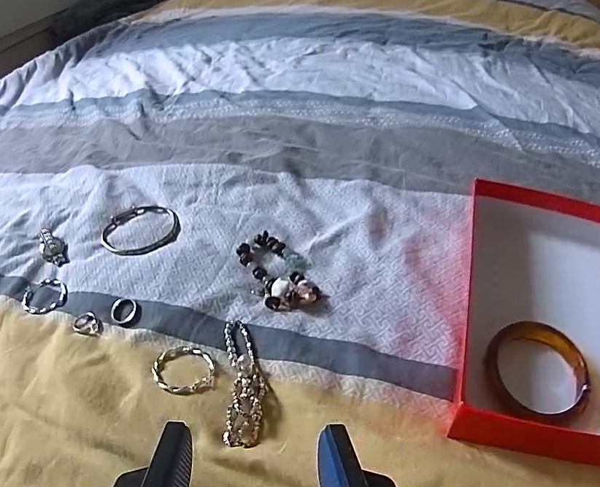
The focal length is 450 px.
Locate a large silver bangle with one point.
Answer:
[141,230]

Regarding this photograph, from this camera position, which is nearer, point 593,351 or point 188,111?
point 593,351

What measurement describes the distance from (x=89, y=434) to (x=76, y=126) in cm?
54.5

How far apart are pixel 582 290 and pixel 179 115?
0.529 m

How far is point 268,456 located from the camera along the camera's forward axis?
0.218 m

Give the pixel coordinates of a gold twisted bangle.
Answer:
(183, 369)

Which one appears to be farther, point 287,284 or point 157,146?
point 157,146

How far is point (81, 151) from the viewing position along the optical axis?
539 mm

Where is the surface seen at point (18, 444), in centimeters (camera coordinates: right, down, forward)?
(-17.3, 11.8, 21.6)

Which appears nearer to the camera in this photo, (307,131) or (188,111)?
(307,131)

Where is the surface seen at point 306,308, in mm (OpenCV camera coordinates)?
(4, 44, 304)

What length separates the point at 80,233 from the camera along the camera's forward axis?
0.387 meters

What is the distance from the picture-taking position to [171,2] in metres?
1.360

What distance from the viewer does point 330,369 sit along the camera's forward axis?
0.262m

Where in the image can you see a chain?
[243,394]

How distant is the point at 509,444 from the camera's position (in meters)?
0.208

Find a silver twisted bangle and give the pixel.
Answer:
(44, 297)

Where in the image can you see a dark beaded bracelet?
[282, 273]

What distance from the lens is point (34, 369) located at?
0.265 metres

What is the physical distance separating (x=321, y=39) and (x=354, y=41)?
6.9 cm

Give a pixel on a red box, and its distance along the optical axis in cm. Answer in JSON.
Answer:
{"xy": [591, 292], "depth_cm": 29.6}

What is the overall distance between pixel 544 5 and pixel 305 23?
80.9 centimetres

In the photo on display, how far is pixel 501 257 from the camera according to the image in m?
0.328
